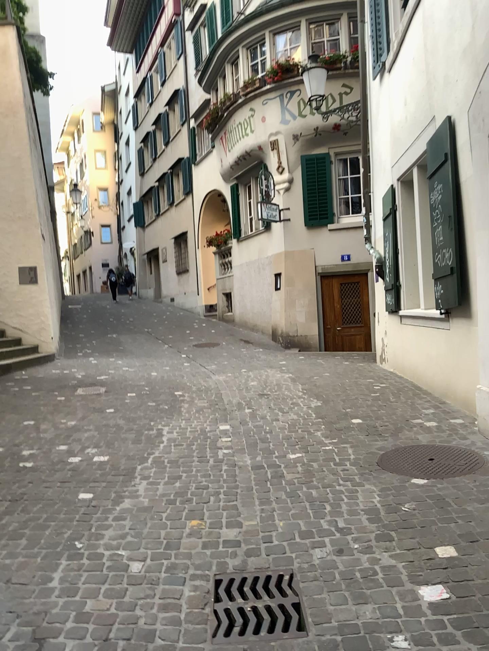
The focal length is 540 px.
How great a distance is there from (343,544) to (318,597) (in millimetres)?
470

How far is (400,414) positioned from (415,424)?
0.34 meters

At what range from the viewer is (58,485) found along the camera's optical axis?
3.54 m

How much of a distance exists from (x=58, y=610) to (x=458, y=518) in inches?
77.8

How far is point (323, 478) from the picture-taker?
3.57 metres

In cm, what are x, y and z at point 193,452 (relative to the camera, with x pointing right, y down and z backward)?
(-38, 103, -416)

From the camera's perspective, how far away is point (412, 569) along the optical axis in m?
2.41

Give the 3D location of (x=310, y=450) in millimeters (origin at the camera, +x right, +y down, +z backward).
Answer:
(514, 1008, -4145)

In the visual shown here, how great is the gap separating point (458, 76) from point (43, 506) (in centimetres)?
435

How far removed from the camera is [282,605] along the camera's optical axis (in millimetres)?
2229

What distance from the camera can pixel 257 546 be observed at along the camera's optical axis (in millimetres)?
2717

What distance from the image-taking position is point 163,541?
277 cm

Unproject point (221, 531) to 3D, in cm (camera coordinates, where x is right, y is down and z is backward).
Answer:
(-12, 113, -288)

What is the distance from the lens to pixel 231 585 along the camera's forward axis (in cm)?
240

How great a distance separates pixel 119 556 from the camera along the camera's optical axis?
2613 mm

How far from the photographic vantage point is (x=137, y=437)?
181 inches
